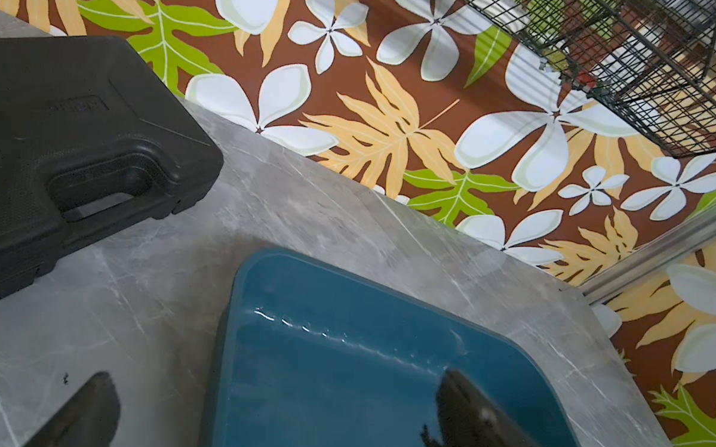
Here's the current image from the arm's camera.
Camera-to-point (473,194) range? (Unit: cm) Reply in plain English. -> The camera sees point (473,194) at a depth of 71.4 cm.
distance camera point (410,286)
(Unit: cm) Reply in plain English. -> The distance between the lens and point (410,286) is 54.8 cm.
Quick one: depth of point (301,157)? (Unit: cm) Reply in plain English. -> The depth at point (301,157) is 56.4 cm.
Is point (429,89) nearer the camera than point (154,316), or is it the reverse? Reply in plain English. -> Comparing how far point (429,89) and point (154,316) are from the camera, the nearer is point (154,316).
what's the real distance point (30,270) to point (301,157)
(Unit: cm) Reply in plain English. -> Measured in 3D, the distance from point (30,270) to point (301,157) is 37.6 cm.
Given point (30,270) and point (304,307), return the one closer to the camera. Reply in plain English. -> In this photo, of point (30,270) and point (304,307), the one closer to the camera is point (30,270).
